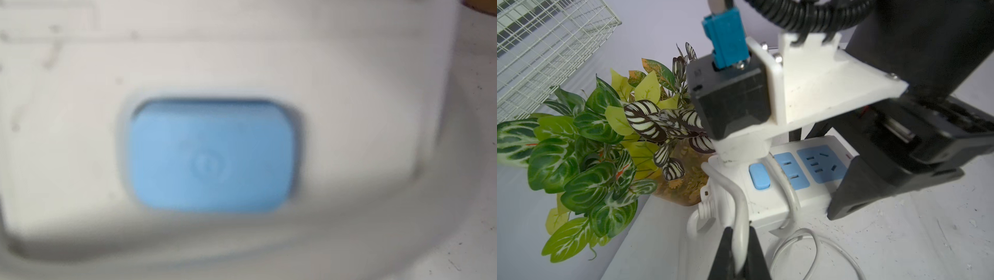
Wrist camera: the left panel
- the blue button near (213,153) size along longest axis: 2 cm
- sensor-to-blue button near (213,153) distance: 5 cm
